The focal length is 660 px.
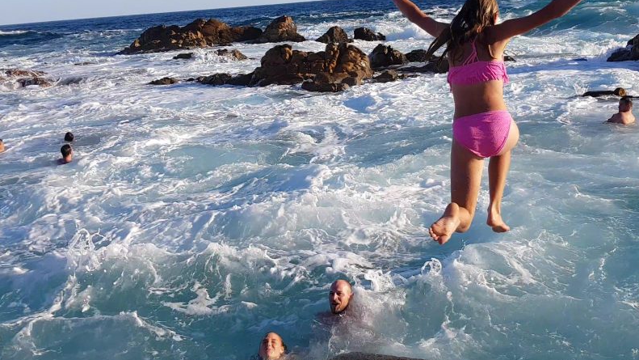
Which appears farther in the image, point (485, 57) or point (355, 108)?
point (355, 108)

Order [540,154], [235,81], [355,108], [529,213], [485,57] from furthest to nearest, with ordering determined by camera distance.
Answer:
1. [235,81]
2. [355,108]
3. [540,154]
4. [529,213]
5. [485,57]

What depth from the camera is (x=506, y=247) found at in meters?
7.10

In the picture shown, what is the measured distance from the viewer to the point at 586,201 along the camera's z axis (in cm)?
821

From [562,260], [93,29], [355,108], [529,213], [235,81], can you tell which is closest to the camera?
[562,260]

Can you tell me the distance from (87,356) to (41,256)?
8.38ft

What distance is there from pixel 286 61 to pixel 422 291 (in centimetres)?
1606

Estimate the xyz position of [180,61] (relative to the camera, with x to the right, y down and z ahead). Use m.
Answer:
(-6.24, -5.36, 30.28)

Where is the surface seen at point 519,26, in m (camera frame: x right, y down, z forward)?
(1.14, -0.88, 3.73)

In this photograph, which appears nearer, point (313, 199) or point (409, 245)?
point (409, 245)

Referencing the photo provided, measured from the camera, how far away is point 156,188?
10.7 metres

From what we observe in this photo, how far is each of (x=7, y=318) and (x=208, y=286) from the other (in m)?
1.94

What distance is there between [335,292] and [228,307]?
120cm

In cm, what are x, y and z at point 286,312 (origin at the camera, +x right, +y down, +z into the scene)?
(-32, 129, 644)

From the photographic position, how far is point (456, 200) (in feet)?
14.0

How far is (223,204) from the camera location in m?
9.43

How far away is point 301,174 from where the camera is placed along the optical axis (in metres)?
10.4

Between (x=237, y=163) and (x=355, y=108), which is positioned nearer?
(x=237, y=163)

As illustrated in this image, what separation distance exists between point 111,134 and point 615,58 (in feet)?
52.6

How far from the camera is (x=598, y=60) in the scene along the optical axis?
21787 millimetres

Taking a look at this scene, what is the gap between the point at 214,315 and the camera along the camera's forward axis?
6.49m

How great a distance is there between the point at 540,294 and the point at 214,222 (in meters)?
4.32

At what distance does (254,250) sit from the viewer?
7.71 metres
